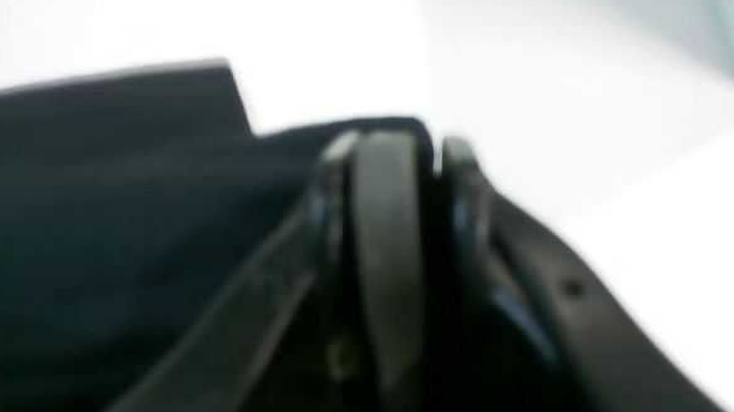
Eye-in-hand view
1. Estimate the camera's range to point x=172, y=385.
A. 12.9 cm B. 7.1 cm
B
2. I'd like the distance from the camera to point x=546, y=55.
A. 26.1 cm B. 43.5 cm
A
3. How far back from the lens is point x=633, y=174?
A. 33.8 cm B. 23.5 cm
B
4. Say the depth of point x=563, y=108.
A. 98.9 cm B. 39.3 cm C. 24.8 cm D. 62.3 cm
C
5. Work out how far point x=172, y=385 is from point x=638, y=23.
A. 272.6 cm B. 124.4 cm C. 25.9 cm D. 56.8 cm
C
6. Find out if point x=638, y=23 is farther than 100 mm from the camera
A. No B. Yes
B
